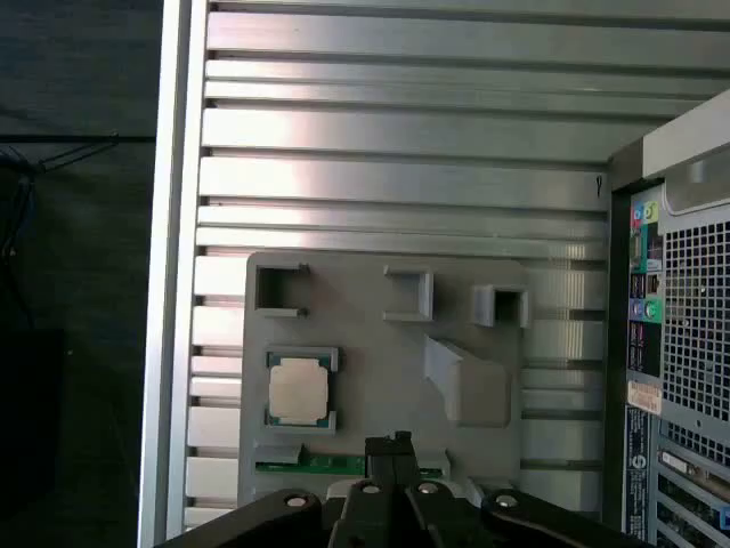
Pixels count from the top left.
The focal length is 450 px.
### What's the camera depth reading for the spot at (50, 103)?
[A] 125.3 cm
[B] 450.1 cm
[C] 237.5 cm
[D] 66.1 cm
[A] 125.3 cm

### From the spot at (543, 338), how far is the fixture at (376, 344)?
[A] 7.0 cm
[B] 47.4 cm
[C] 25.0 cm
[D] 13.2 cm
[D] 13.2 cm

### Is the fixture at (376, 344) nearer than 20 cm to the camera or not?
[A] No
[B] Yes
[A] No

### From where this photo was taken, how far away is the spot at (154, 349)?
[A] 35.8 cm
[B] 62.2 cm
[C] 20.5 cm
[A] 35.8 cm

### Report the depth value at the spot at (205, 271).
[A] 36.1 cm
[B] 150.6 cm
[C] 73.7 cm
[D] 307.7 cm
[A] 36.1 cm

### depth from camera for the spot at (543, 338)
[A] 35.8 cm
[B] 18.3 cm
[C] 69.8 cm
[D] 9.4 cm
[A] 35.8 cm

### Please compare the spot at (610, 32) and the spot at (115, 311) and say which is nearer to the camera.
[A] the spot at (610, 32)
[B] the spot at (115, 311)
[A] the spot at (610, 32)

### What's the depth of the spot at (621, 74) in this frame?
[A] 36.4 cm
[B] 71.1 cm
[A] 36.4 cm

